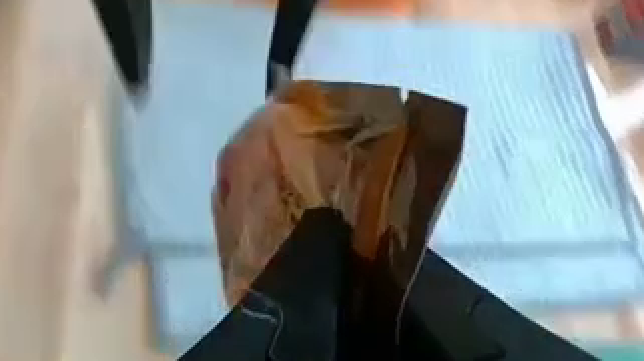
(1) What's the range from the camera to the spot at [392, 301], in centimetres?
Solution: About 8.1 cm
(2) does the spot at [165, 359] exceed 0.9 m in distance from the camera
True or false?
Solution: False
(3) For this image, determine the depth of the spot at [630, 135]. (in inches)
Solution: About 20.3 in
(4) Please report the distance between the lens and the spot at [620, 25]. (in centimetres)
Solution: About 52.1 cm
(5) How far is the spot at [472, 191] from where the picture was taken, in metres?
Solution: About 0.445 m
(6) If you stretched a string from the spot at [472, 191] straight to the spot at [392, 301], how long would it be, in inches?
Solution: About 14.8 in
